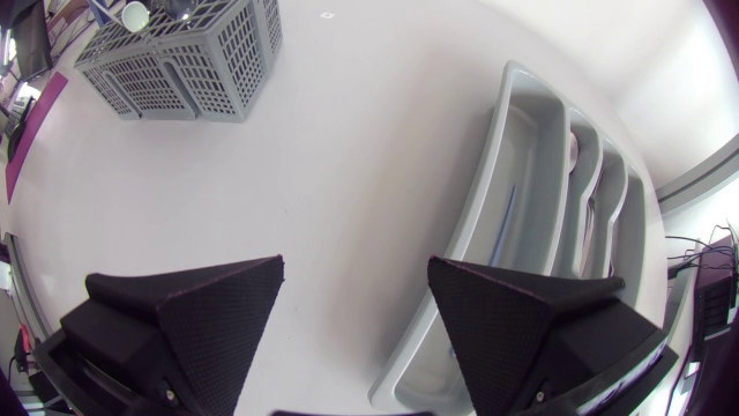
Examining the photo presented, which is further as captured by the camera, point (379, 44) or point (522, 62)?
point (522, 62)

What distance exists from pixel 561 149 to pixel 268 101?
309 mm

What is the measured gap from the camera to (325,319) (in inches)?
7.43

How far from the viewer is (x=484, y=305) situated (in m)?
0.067

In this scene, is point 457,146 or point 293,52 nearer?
point 457,146

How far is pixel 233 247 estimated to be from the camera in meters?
0.201

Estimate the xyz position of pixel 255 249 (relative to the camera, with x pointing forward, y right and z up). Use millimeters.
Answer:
(203, -85, -45)

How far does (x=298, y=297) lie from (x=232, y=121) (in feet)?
0.593

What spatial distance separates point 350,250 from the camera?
21.0 centimetres

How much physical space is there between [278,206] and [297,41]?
223mm

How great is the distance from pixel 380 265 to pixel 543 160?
0.208 metres

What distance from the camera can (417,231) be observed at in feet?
0.720

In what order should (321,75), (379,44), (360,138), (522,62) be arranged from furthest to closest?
(522,62) → (379,44) → (321,75) → (360,138)

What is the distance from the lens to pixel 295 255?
0.204 metres

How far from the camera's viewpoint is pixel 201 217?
207 millimetres

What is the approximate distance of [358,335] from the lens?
186mm

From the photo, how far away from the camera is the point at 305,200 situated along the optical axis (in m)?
0.221

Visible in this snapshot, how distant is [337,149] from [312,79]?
3.83 inches

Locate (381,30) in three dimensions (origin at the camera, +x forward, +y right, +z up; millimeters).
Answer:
(313, 31, 228)

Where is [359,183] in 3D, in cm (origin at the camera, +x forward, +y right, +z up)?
(23.0, 0.1, 1.0)

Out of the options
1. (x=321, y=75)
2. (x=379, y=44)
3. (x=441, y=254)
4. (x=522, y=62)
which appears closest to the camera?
(x=441, y=254)

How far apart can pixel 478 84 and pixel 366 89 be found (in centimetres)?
14.9
